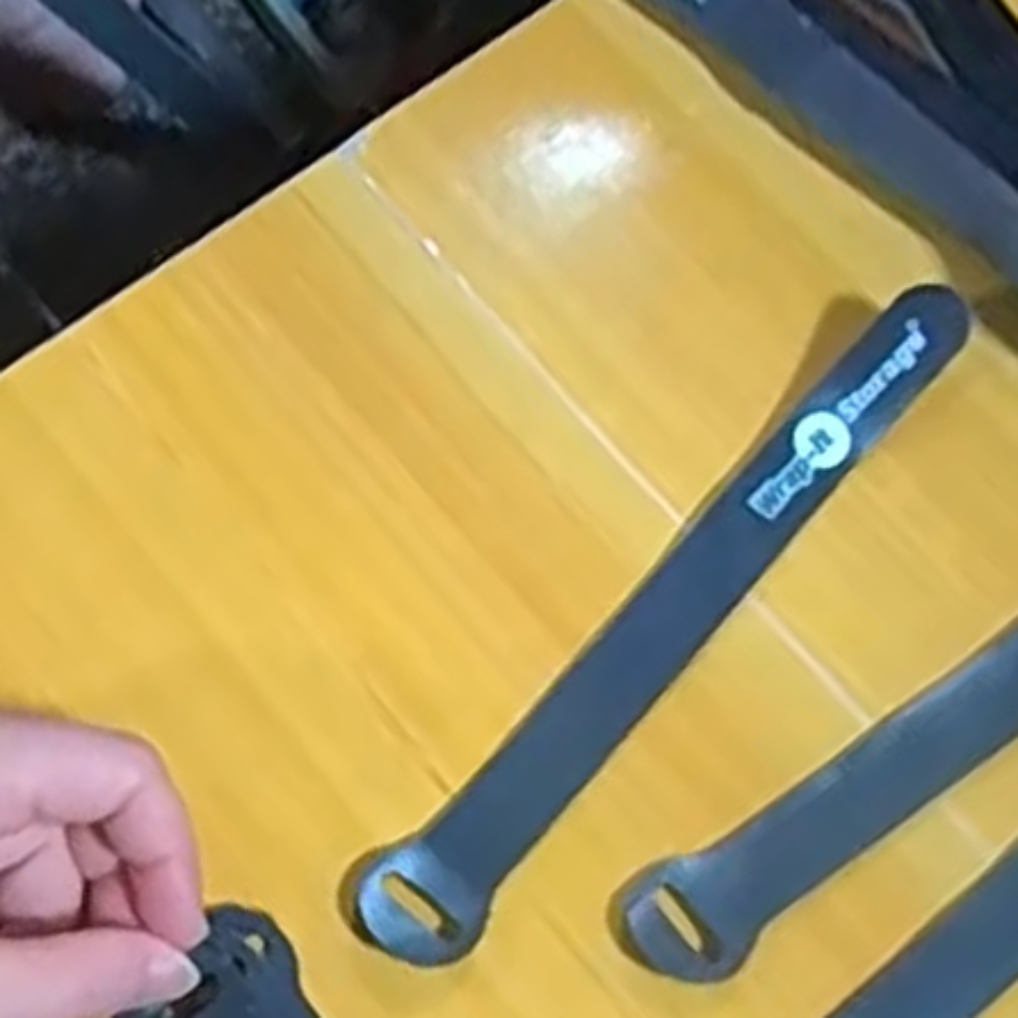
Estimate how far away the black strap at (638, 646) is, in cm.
35.4
